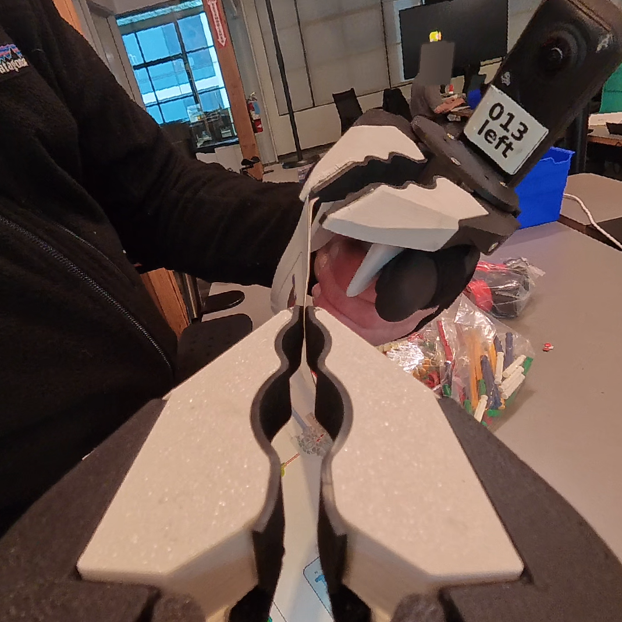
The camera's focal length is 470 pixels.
> What's the 3D distance the surface at (192, 461) to the surface at (331, 355) (millimeters)? Reply in plain English.
That's roughly 42 mm.
> How much distance separates the camera from the surface at (323, 201) (millimeters)? Reply in plain English.
173 mm or so.
> Depth of the surface at (568, 417) from the viewer (millimeters)? Reply in plain English.
It's roughly 379 mm from the lens.
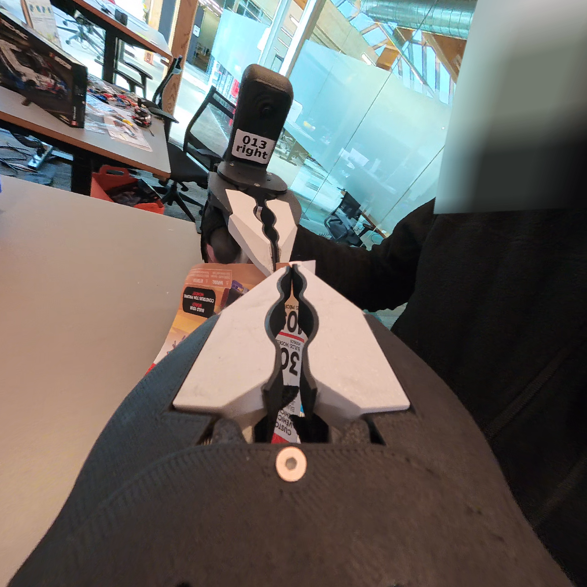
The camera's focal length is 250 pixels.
> What's the 3D distance the surface at (70, 536) to the surface at (131, 275) (millimeters)? Reply in plain English.
That's roughly 388 mm.
> How much distance separates the camera from the surface at (179, 111) (millimeters)? Reply in plain English.
4508 mm or so.
> Depth of the surface at (327, 214) from the viewer (millimeters)? Reply in plain English.
It's roughly 4574 mm from the lens.
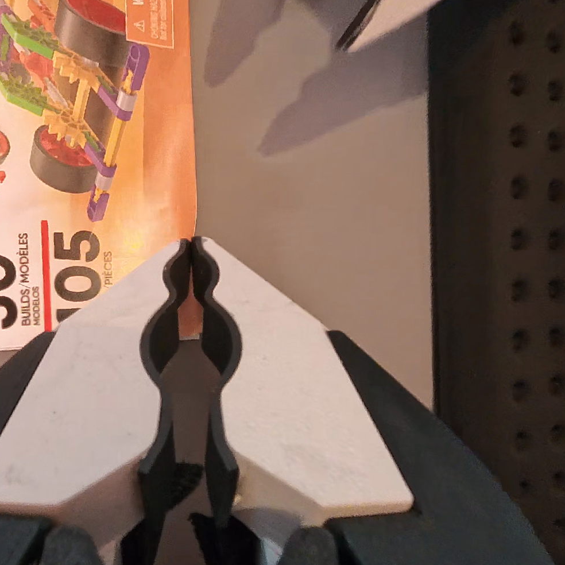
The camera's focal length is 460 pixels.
> What's the 3D distance the surface at (282, 240) to the surface at (238, 316) (millimeters)? Reply in plain English.
That's roughly 86 mm.
> How much distance separates the camera from the surface at (103, 458) (millimeters)? Reply in plain English.
65 mm or so.
> Depth of the surface at (105, 374) from the viewer (millimeters)? Reply in plain English.
It's roughly 80 mm from the lens.
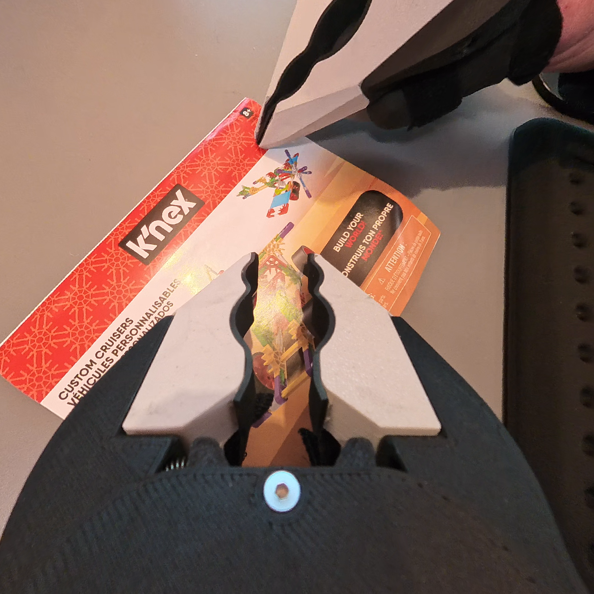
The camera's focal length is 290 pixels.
> What's the 3D distance the surface at (476, 155) to the surface at (40, 278) (millimeters)? Reply in plain English.
That's roughly 263 mm.
> How much distance separates the camera from the surface at (476, 155) (millimeters)? Reply in plain English.
198 mm or so.
> Depth of the surface at (478, 12) from the viewer (millimeters)? Reply in plain English.
It's roughly 96 mm from the lens.
